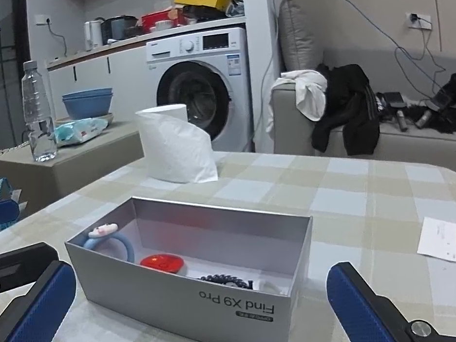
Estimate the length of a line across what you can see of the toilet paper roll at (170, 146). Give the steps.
Real span ≈ 12.4 cm
Endpoints: (143, 153), (210, 138)
Apparent span = sqrt((210 - 143)^2 + (153 - 138)^2) = 69 px
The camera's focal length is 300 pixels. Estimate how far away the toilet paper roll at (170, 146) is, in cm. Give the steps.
Distance from the camera = focal length * real span / apparent span = 300 * 12.4 / 69 = 53.9 cm
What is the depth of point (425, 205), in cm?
32.5
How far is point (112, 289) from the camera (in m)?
0.21
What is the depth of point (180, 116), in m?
0.53
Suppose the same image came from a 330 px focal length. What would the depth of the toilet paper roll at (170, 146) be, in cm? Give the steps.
Distance from the camera = focal length * real span / apparent span = 330 * 12.4 / 69 = 59.3 cm
